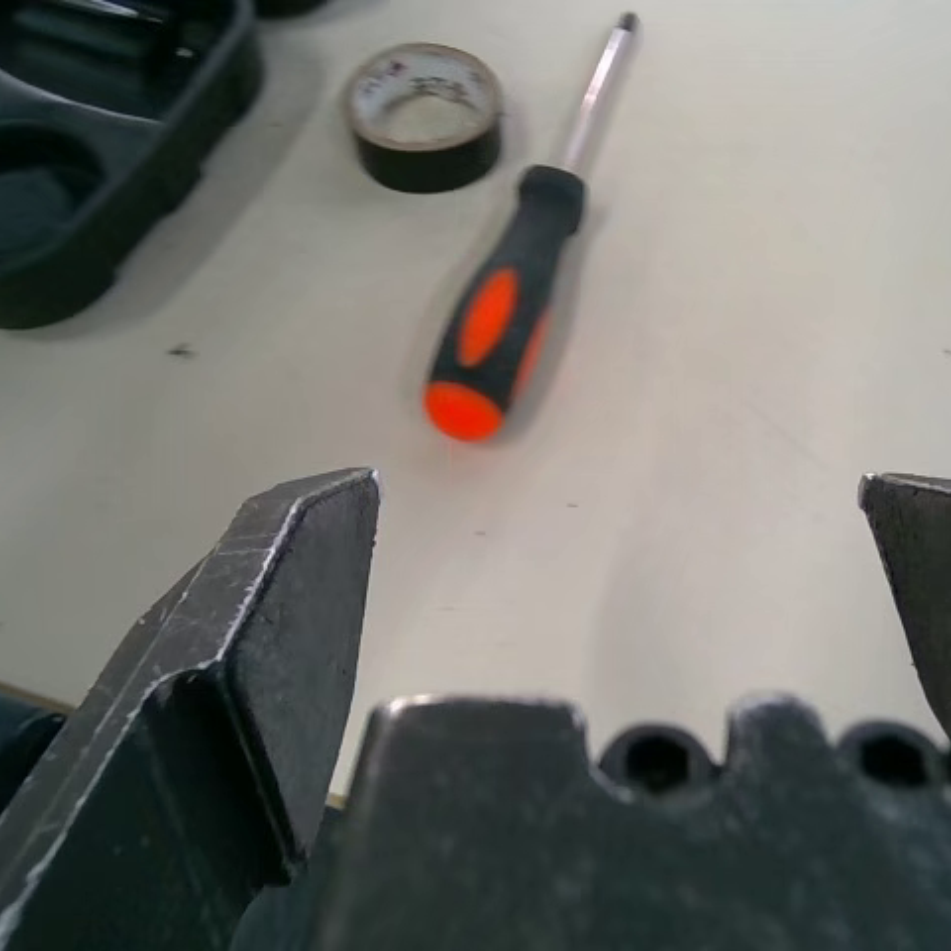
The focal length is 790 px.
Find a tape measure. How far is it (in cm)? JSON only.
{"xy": [424, 100], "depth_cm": 26.9}
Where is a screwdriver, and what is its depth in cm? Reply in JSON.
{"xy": [490, 345], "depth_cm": 21.2}
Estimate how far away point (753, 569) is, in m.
0.210
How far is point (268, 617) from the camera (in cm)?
6.6
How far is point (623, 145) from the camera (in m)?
0.271
